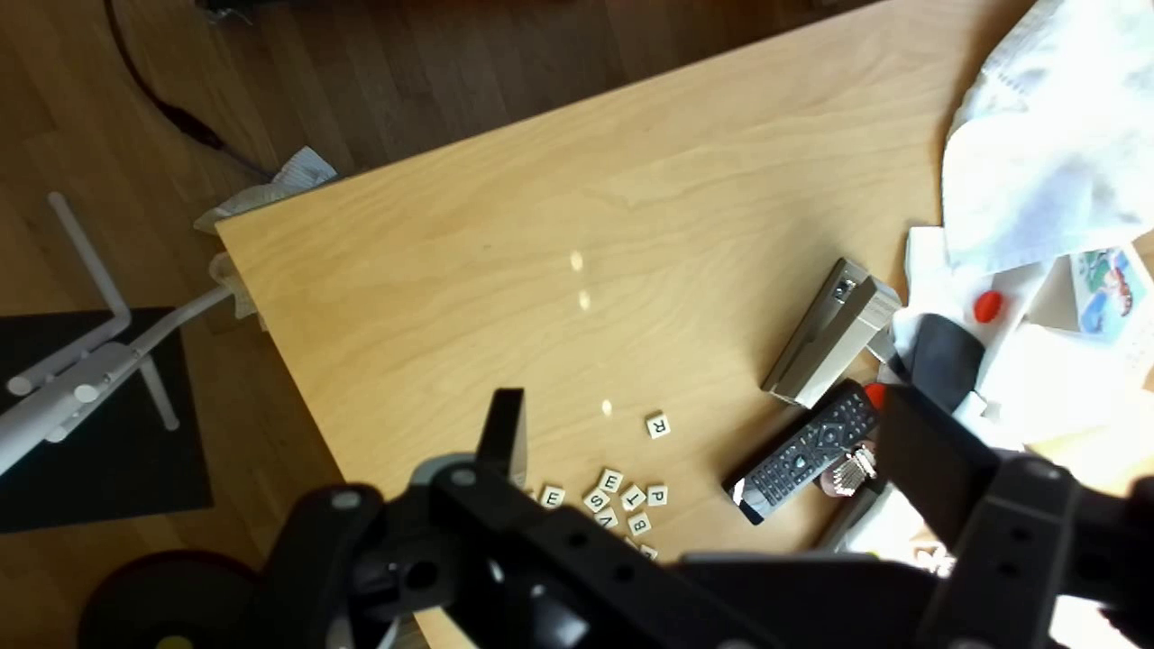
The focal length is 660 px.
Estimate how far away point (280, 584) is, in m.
0.089
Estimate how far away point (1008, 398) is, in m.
0.688
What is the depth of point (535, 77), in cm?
122.8
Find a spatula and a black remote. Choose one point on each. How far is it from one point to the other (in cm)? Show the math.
Spatula: at (946, 363), depth: about 67.0 cm
Black remote: at (802, 451), depth: about 61.2 cm
Gap across the image: about 18.2 cm
Depth gap = 67.0 - 61.2 = 5.8 cm
Straight-line distance = sqrt(gap across the image^2 + depth gap^2) = sqrt(18.2^2 + 5.8^2) = 19.1 cm
